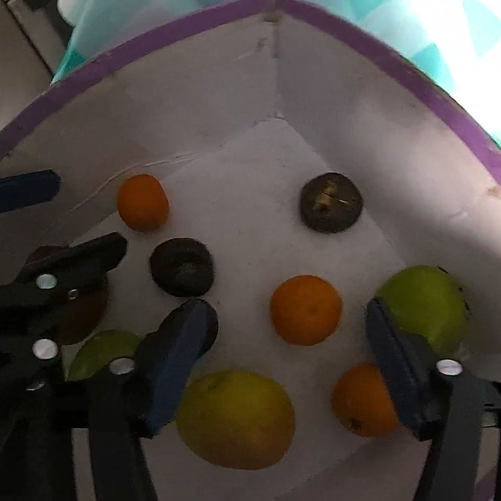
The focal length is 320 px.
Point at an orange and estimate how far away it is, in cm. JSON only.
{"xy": [306, 309], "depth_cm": 16.6}
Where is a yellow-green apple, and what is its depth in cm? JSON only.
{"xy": [238, 420], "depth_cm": 12.9}
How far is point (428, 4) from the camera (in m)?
0.201
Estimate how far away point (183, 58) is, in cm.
15.6
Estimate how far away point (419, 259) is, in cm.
19.3
